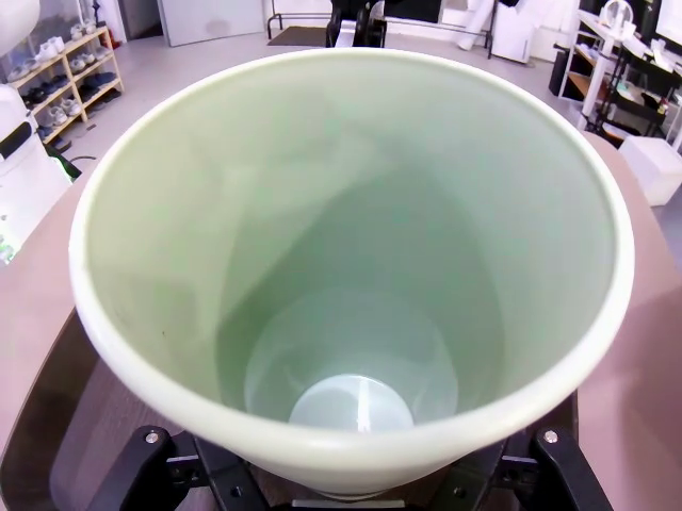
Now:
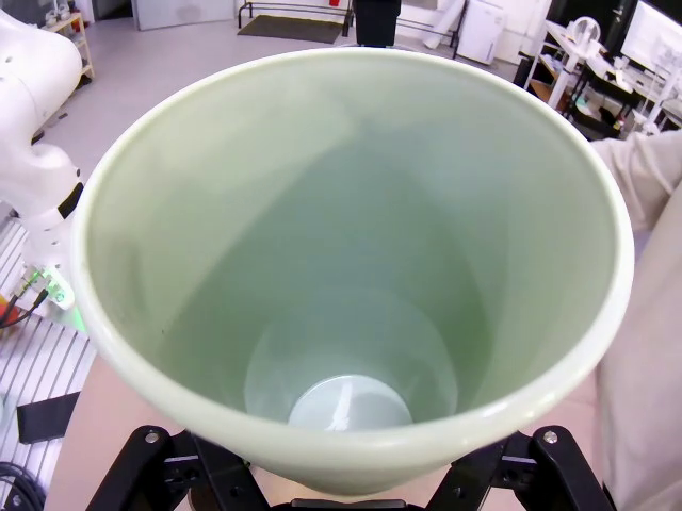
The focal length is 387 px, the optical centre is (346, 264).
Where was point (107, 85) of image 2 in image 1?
[135, 97]
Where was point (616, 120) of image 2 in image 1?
[660, 105]
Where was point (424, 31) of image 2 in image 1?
[457, 32]
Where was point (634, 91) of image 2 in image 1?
[674, 71]
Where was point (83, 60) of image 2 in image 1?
[111, 72]
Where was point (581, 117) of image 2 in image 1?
[624, 103]
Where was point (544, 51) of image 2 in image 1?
[579, 41]
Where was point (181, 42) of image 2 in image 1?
[211, 54]
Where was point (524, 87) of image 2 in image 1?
[563, 81]
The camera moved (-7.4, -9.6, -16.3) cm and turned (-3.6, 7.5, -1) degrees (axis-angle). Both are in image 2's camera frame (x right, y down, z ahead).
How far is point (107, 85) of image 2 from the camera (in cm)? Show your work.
In image 1: (135, 97)
Lens distortion: too large to triangulate
Depth by eye ≈ 231.1 cm
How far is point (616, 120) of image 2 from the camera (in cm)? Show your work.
In image 1: (660, 105)
Lens distortion: too large to triangulate
Depth by eye ≈ 193.2 cm
